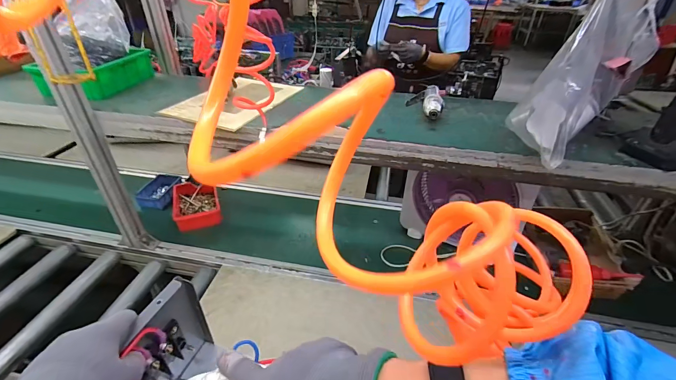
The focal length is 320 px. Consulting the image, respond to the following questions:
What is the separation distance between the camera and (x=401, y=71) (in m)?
1.544

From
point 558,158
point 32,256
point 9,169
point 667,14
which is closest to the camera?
point 558,158

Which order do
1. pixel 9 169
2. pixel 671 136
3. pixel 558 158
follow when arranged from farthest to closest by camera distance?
1. pixel 9 169
2. pixel 671 136
3. pixel 558 158

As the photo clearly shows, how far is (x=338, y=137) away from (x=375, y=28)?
115.9cm

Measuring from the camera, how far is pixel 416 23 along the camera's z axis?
1450 mm

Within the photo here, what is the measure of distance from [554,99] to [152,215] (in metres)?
1.125

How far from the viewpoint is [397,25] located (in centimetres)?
150.1

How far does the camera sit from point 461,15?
1.423 m

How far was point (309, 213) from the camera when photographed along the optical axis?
122.5 cm

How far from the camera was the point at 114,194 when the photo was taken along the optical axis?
0.821 m

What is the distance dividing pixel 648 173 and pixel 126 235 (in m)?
1.175

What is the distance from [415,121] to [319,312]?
0.503 m

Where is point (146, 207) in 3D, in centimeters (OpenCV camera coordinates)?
(-63.4, 5.9, 106.6)

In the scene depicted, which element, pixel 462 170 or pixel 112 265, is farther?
pixel 112 265

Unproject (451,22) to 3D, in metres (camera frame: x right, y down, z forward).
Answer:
(0.500, -0.739, 1.424)

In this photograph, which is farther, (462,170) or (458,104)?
(458,104)

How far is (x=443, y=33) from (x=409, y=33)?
0.151 meters

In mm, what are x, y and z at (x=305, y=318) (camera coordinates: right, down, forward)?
(-79, 314, 786)

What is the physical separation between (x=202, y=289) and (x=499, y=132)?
805 millimetres

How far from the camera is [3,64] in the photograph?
0.914 meters

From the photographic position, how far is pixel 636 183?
577 mm

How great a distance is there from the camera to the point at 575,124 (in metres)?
0.480

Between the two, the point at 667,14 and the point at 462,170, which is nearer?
the point at 462,170
